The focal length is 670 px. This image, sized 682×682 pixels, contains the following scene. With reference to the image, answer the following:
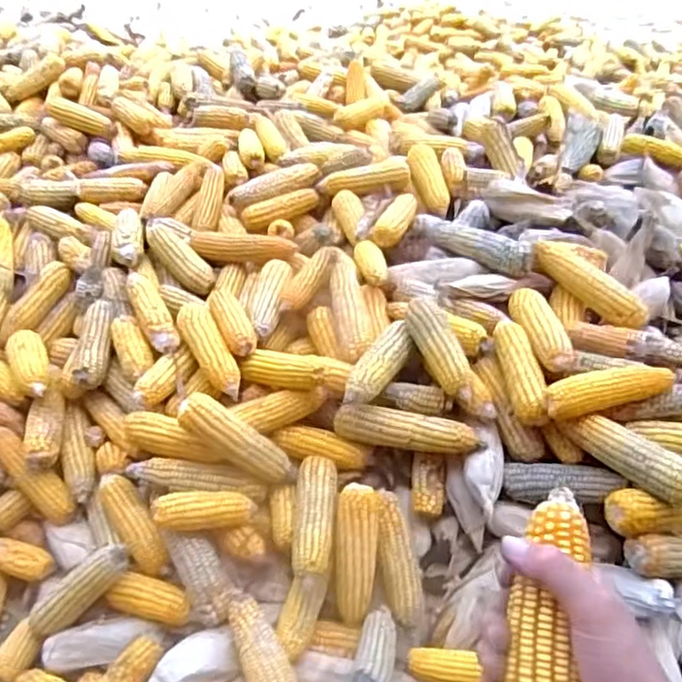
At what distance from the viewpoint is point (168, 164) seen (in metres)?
1.373

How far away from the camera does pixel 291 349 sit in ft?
3.448

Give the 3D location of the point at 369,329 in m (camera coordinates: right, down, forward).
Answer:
(0.043, -0.017, 0.995)

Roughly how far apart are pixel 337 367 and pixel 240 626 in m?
0.361

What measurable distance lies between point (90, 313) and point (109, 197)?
1.281 ft

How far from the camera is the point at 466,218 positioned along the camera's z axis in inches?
47.71

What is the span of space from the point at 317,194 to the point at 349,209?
0.086 m

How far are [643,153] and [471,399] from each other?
0.896m

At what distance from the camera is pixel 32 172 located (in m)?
1.511

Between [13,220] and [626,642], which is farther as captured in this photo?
[13,220]

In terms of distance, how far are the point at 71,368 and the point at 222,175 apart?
505mm

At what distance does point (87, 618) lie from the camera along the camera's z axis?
0.910 meters

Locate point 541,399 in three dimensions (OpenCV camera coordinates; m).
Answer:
(0.257, 0.074, 0.856)

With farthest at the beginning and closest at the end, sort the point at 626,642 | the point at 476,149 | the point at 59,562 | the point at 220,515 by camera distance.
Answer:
the point at 476,149 → the point at 59,562 → the point at 220,515 → the point at 626,642

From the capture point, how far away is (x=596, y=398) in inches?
32.84

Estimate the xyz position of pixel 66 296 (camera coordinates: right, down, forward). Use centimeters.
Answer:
(-47.1, -7.7, 114.5)

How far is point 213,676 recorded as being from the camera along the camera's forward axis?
2.638 feet

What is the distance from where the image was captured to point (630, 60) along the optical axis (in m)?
2.517

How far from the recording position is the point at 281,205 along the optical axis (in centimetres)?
126.9

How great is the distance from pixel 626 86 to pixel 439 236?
161.9 centimetres

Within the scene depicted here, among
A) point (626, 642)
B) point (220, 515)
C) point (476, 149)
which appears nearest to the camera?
point (626, 642)

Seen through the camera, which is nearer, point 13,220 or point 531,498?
point 531,498

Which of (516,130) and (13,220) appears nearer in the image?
(13,220)
